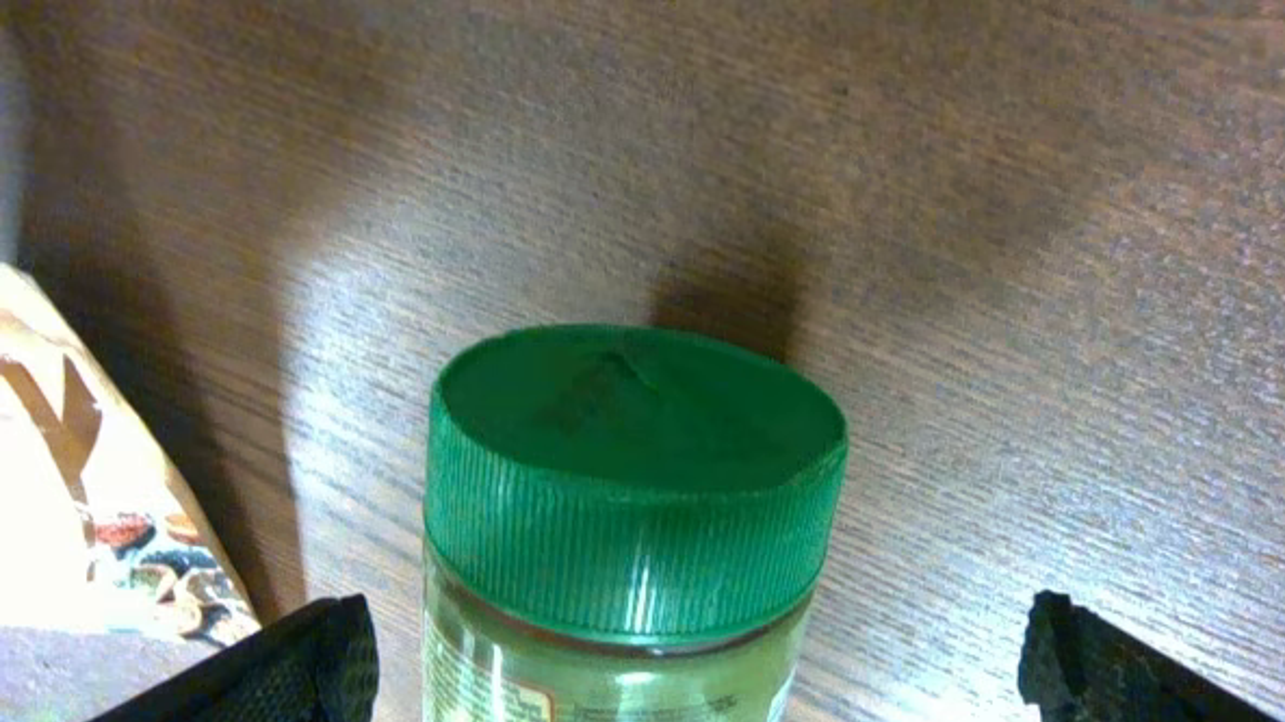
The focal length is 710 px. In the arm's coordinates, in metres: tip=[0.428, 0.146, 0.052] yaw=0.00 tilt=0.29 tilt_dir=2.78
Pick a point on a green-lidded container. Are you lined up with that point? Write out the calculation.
Green-lidded container: at (638, 447)
Where the gripper would land: (685, 647)
Error right in the image ≈ -0.008 m
Error up in the image ≈ 0.027 m
Image right, in the arm's axes = (cos(yaw), sin(yaw)) = (cos(0.00), sin(0.00)) = (1.000, 0.000)
Image up, in the arm's axes = (-sin(yaw), cos(yaw)) = (0.000, 1.000)
Move = error right × image right + error up × image up = -0.008 × (1.000, 0.000) + 0.027 × (0.000, 1.000) = (-0.008, 0.027) m
Goal = tip + move = (0.428, 0.146) + (-0.008, 0.027) = (0.420, 0.173) m
Length of the move = √((-0.008)² + 0.027²) = 0.028 m
Lined up (within 0.02 m)? 0.028 ≥ 0.02, so no
